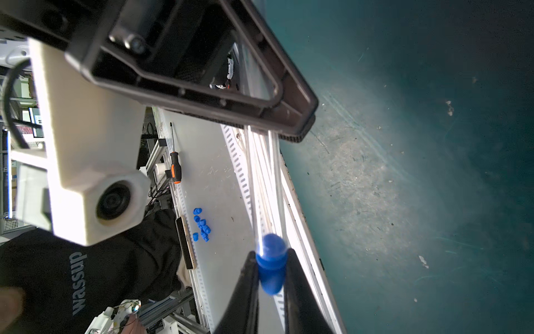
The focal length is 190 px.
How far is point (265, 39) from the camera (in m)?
0.067
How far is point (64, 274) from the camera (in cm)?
63.9
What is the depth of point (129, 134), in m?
0.095
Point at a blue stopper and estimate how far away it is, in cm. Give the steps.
Location: (271, 262)
Opposite edges: (258, 264), (285, 264)
Span in the image = 285 - 258 = 27 px
Actual span ≈ 1.2 cm
Distance = focal length * actual span / span in the image = 190 * 1.2 / 27 = 8.4 cm
